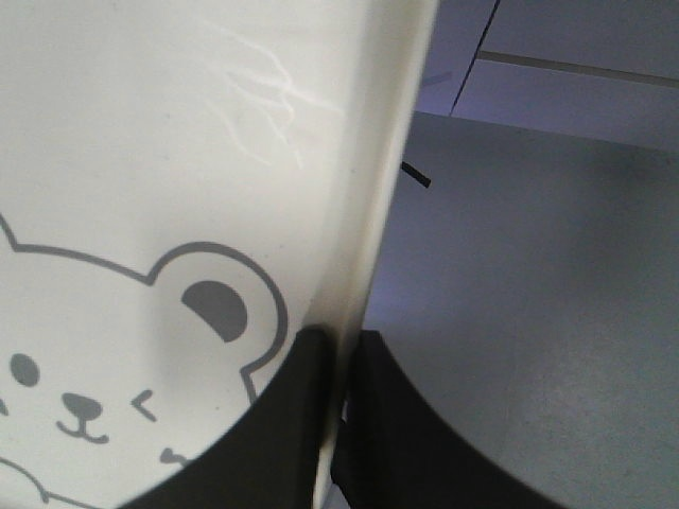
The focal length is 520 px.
Determine whether the surface at x=377, y=18 is positioned farther from the camera than the surface at x=70, y=218. True or false? -> false
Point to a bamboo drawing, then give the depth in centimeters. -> bamboo drawing not visible
